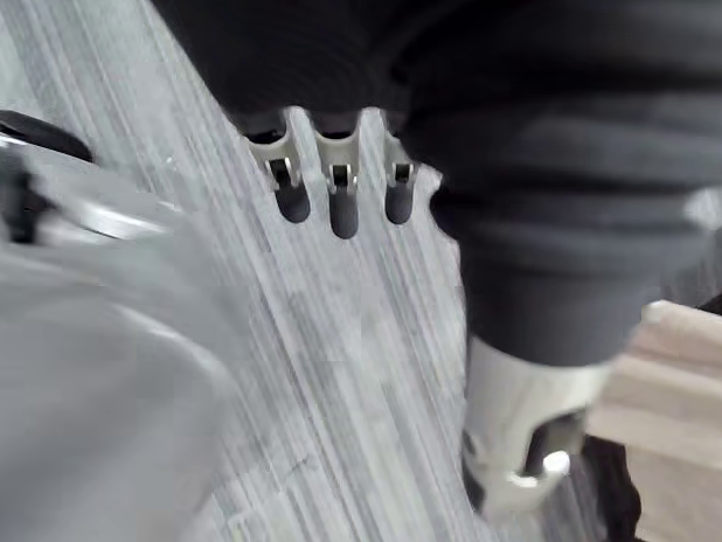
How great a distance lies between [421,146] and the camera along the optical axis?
0.219 ft

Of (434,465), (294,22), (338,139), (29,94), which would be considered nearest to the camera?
(294,22)

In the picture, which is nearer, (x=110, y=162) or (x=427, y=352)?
(x=110, y=162)

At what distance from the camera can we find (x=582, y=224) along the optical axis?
5.4cm

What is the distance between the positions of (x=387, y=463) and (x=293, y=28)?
68.6 centimetres

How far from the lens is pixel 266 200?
578 mm

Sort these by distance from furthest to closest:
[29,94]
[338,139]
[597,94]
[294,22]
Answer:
1. [29,94]
2. [338,139]
3. [294,22]
4. [597,94]

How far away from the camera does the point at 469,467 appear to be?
90 mm

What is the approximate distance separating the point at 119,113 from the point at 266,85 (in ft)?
1.835

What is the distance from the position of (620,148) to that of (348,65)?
0.053m

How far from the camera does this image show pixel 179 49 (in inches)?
21.42

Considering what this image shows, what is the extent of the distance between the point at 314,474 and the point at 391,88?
25.91 inches

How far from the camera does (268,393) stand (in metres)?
0.581

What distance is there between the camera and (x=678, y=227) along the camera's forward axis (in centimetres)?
5.4

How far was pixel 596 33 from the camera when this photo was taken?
1.70 inches

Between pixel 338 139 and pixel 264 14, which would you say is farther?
pixel 338 139

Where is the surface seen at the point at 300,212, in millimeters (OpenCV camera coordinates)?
(-29, -28, 173)

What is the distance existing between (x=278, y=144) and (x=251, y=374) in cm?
51.1

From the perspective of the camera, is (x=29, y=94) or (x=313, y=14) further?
(x=29, y=94)

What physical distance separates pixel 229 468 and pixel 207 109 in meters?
0.560

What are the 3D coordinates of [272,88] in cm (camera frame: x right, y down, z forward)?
(-2.1, -4.5, 8.9)

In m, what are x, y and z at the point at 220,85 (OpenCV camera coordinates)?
(-0.036, -0.048, 0.094)

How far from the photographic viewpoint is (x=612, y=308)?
2.35 inches
